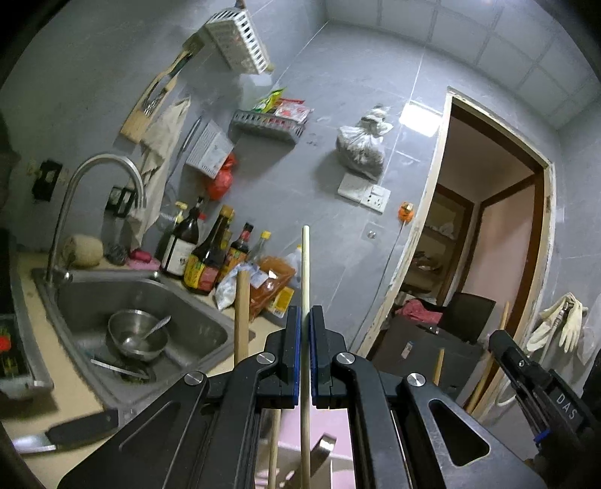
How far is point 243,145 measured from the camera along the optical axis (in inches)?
33.14

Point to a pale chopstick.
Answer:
(305, 271)

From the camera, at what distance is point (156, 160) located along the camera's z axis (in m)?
0.473

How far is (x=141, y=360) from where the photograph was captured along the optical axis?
399mm

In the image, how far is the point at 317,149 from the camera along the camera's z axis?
793 mm

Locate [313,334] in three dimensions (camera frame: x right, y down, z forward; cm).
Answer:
(0.5, 3.6, 9.7)

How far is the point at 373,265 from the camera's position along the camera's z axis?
743 millimetres

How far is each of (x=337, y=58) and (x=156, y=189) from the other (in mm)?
1010

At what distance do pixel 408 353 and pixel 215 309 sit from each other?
3.401 feet

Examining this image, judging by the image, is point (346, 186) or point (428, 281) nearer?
point (346, 186)

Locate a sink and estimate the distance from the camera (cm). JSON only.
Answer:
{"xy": [210, 323], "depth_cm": 52.1}

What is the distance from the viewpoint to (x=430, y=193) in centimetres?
73.5

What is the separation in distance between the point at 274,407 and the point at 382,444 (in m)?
0.040

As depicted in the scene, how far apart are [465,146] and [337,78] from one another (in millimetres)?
1393

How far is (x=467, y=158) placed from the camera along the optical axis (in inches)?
60.97

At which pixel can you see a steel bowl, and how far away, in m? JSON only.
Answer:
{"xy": [137, 334], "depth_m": 0.461}

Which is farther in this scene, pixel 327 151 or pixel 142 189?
pixel 327 151

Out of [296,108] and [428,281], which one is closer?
[296,108]

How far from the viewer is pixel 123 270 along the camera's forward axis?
471 mm

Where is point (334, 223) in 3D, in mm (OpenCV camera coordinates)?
(112, -99, 767)
